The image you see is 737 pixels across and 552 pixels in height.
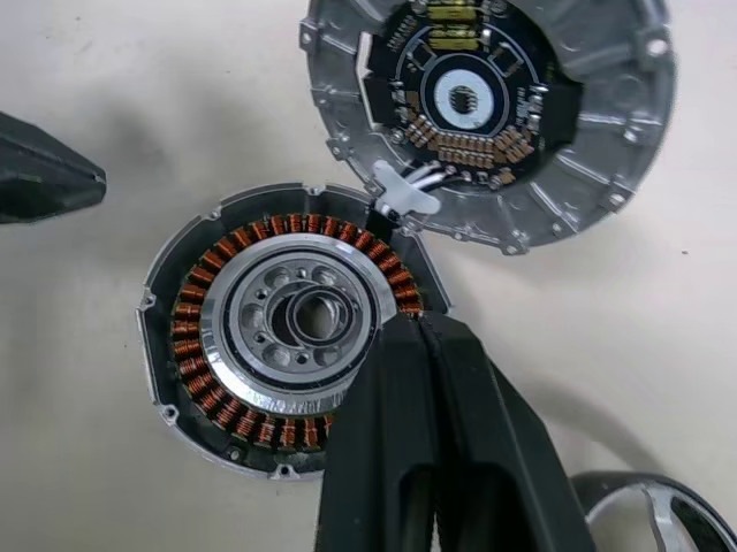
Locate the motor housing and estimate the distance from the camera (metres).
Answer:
(288, 355), 0.132 metres

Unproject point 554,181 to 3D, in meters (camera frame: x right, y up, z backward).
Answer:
(0.049, 0.025, -0.115)

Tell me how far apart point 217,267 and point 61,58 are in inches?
5.69

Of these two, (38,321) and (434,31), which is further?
(38,321)

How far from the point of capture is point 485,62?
0.107 m

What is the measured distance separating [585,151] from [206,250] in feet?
0.368

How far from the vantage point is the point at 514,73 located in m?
0.105

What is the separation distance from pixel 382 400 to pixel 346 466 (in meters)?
0.010

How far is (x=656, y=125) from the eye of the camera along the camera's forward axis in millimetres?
90

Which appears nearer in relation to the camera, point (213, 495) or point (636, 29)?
point (636, 29)

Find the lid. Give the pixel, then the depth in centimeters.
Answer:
[485, 102], 11.4 centimeters

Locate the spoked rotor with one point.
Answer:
(645, 512)

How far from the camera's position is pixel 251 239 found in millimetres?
151

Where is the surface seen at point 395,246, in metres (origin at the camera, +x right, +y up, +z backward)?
(0.011, 0.010, -0.156)

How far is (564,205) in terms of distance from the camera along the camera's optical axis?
0.117 m

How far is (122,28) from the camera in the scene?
213mm

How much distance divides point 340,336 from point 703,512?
11.3 centimetres

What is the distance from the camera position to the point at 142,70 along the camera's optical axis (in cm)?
20.4

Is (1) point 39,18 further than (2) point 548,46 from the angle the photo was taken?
Yes

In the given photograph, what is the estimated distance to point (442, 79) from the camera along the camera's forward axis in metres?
0.115
